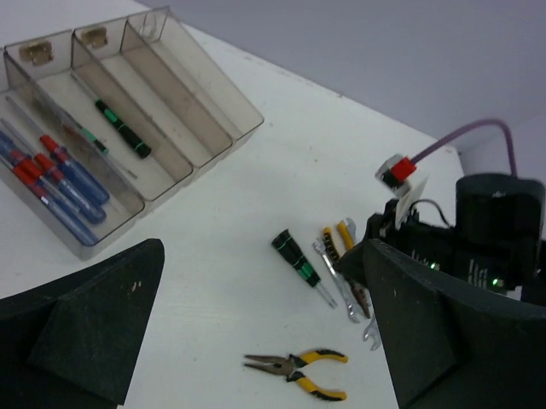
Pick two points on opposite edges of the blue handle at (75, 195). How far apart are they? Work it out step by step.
True size ≈ 6.3 cm
Endpoints: (61, 181), (101, 221)
Apparent size = √((101 - 61)² + (221 - 181)²) = 57 px
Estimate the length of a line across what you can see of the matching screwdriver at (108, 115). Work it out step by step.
True size ≈ 12.6 cm
Endpoints: (81, 89), (148, 155)
Apparent size = √((148 - 81)² + (155 - 89)²) = 94 px
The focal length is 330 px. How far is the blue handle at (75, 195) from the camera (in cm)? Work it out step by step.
Depth = focal length · true size / apparent size = 330 · 6.3 / 57 = 36.5 cm
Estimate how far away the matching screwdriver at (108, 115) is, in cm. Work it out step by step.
Depth = focal length · true size / apparent size = 330 · 12.6 / 94 = 44.2 cm
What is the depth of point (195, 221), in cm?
45.6
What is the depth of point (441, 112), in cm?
82.4
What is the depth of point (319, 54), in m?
0.66
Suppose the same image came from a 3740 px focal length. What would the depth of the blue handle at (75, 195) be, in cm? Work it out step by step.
Depth = focal length · true size / apparent size = 3740 · 6.3 / 57 = 413.4 cm
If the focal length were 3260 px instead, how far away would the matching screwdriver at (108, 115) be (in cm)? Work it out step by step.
Depth = focal length · true size / apparent size = 3260 · 12.6 / 94 = 437.0 cm
